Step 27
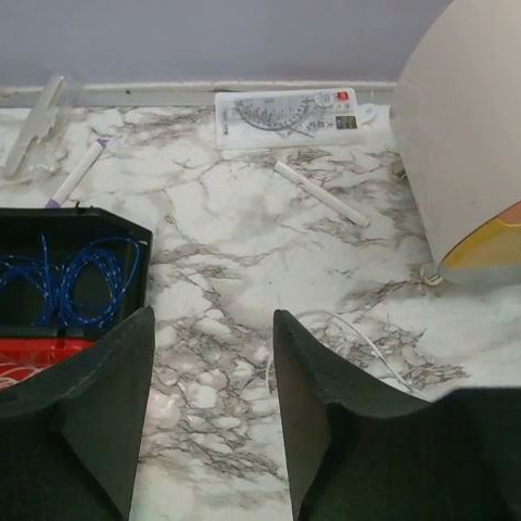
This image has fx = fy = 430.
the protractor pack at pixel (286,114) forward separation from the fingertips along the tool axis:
39.3 cm
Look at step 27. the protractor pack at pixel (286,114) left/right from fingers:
7.2 cm to the right
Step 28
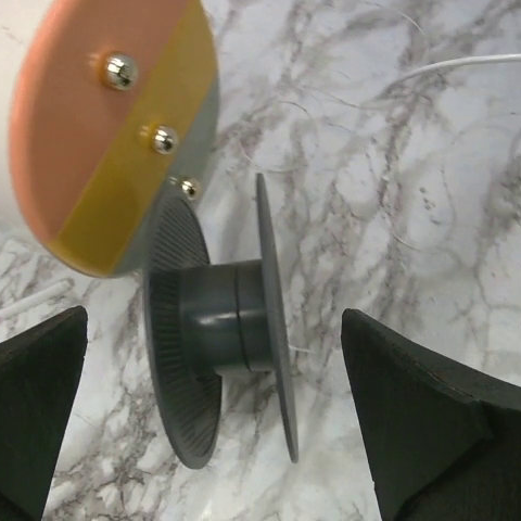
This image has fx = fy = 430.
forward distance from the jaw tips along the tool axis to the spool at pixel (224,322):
7.0 cm
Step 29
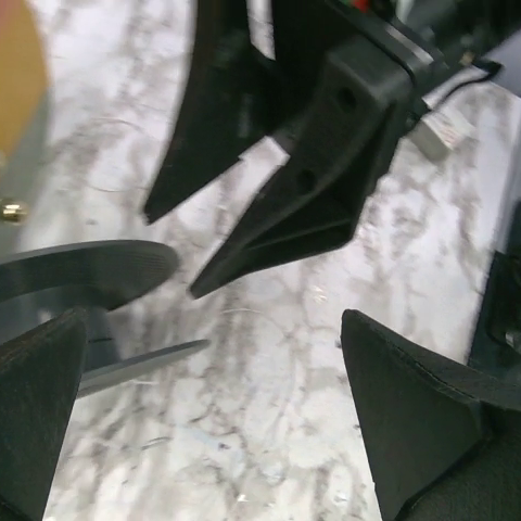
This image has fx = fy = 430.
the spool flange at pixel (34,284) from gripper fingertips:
13.1 cm
